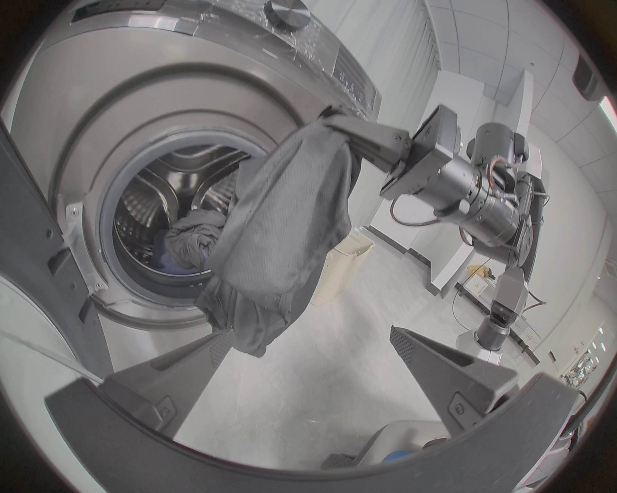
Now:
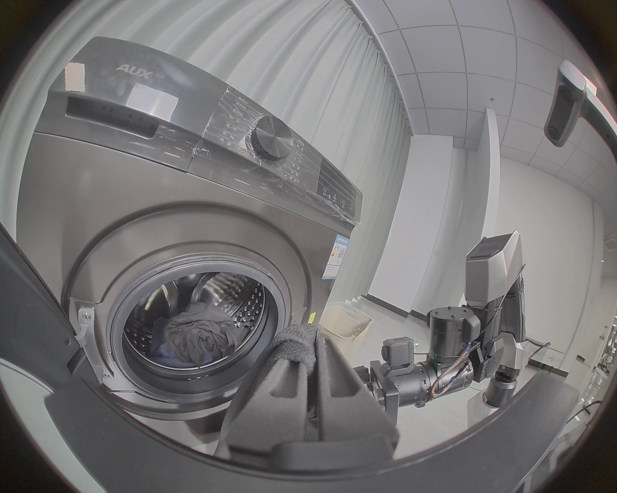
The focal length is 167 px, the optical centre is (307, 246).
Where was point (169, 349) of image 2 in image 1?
[170, 258]
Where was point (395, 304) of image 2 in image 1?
[394, 239]
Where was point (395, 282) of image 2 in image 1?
[398, 217]
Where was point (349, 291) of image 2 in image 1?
[351, 219]
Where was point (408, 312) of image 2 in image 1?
[406, 249]
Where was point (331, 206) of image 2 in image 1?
[348, 94]
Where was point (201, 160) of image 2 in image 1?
[208, 25]
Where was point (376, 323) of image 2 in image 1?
[375, 253]
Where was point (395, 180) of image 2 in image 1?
[414, 111]
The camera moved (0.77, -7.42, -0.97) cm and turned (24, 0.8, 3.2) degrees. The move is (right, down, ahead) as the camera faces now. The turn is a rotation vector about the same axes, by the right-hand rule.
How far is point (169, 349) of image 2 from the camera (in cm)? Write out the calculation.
Same point in image 1: (170, 258)
Lens distortion: too large to triangulate
Depth ≈ 29.7 cm
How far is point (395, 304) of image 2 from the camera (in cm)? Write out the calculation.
Same point in image 1: (394, 239)
Lens distortion: too large to triangulate
Depth ≈ 226.2 cm
